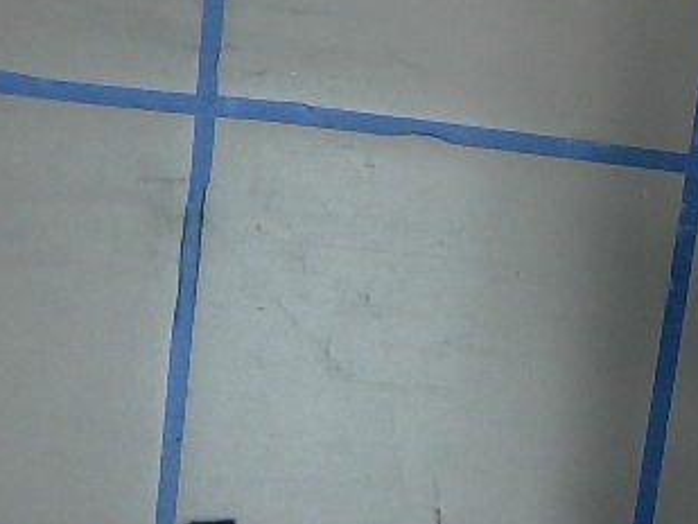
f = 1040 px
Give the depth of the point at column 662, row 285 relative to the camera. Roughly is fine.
Somewhere near 20 inches.

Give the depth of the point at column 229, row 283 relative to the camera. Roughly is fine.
Somewhere near 21 inches.

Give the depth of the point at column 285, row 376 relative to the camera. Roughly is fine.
Somewhere near 21 inches.

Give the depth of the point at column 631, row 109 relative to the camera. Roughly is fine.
Somewhere near 19 inches.

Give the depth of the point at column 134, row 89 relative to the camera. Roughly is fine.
Somewhere near 20 inches.

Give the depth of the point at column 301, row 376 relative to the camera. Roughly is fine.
Somewhere near 21 inches.

